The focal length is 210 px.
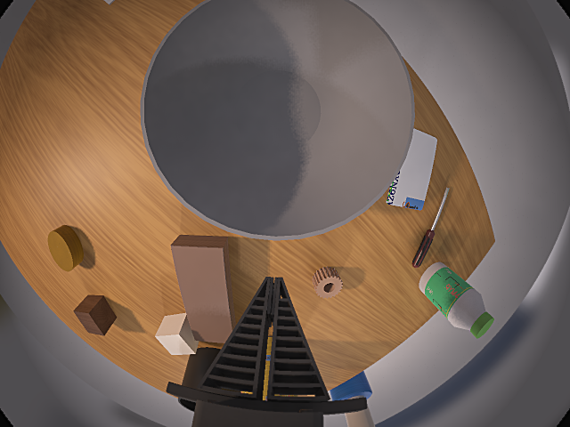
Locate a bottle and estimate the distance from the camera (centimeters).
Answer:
(455,299), 18.0 centimeters

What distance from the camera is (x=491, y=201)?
110.7 cm

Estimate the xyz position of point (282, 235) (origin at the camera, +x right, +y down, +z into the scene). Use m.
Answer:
(-0.001, 0.014, 0.139)

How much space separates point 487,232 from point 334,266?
28.2cm

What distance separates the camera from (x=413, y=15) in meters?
0.697

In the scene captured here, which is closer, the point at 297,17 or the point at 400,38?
the point at 297,17

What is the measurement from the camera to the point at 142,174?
0.178 meters

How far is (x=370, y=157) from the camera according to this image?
15.3 centimetres

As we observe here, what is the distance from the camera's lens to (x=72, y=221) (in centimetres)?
18.1

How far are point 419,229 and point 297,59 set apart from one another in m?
0.225

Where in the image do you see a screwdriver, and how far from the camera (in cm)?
(428,236), 21.6 cm

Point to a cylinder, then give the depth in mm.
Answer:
(65, 247), 166 mm

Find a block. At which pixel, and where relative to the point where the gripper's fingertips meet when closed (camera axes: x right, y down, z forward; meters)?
[205, 285], offset (-0.071, 0.025, 0.064)

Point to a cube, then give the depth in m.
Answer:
[176,334], 0.195 m

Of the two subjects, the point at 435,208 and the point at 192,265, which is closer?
the point at 192,265

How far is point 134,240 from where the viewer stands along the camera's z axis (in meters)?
0.197

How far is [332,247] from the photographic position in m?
0.218

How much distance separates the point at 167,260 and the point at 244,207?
125mm

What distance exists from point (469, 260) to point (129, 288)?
1.653 feet

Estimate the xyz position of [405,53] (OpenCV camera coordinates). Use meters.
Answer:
(0.636, -0.843, 0.784)

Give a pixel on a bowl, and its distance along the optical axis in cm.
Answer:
(277, 115), 17.0 cm

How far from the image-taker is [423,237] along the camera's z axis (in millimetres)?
226
